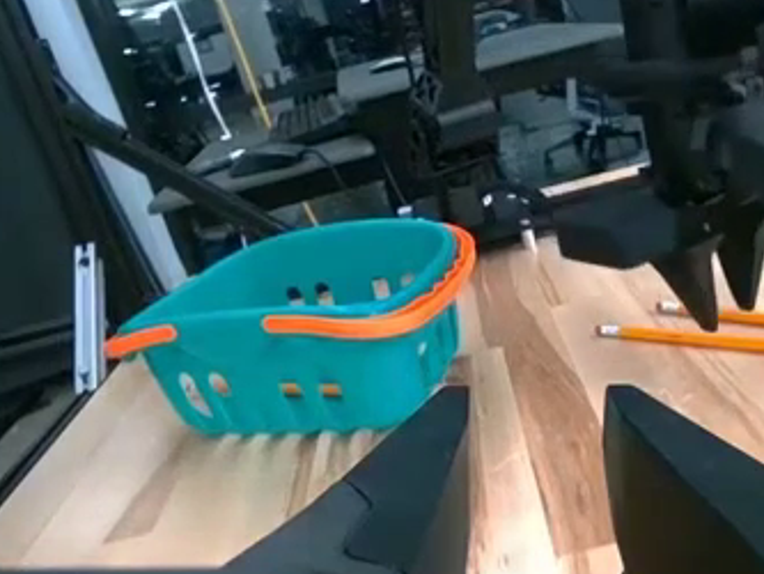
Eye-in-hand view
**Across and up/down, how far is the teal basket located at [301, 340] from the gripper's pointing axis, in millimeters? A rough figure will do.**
left by 116 millimeters, then down by 136 millimeters

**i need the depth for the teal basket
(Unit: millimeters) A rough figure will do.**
approx. 460 millimeters

